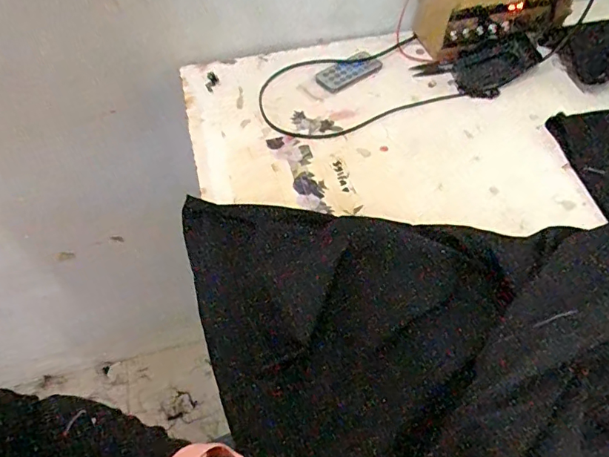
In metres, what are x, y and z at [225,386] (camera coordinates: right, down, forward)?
(-0.067, 0.134, 0.417)

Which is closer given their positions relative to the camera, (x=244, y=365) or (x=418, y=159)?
(x=244, y=365)

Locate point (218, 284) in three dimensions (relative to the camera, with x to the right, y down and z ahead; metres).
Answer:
(-0.077, 0.050, 0.441)

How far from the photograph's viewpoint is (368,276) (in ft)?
1.40

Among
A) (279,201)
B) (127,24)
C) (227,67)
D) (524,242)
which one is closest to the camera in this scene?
(524,242)

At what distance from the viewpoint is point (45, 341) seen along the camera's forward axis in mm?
886

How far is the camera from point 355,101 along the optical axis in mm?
568

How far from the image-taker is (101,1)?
471mm

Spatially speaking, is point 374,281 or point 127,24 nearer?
point 374,281

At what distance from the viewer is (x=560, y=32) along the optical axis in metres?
0.59

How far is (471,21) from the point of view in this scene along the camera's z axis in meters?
0.59

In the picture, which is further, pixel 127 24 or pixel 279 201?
pixel 127 24

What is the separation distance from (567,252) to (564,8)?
1.145ft

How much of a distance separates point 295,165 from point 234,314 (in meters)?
0.17

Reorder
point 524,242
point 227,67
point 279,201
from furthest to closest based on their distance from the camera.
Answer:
point 227,67, point 279,201, point 524,242

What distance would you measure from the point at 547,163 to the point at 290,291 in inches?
11.86

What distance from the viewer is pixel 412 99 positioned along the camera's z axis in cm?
56.6

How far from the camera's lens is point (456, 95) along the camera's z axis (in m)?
0.57

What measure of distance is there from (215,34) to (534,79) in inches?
15.32

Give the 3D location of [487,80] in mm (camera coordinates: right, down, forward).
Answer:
(216, -174, 576)

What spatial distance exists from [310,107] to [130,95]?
268 millimetres

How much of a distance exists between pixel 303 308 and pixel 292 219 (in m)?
0.09

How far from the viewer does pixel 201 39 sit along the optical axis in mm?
614
